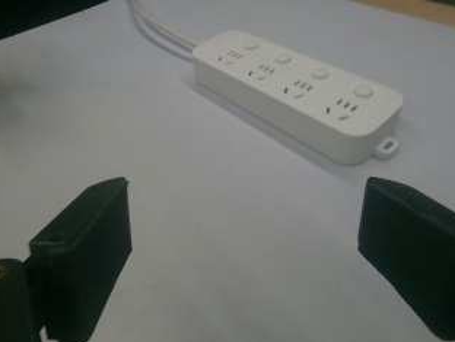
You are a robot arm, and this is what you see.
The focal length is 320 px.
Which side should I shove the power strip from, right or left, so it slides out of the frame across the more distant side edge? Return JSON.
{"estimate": "right"}
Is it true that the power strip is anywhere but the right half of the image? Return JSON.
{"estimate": "no"}
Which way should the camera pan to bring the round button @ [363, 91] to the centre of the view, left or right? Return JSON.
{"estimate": "right"}
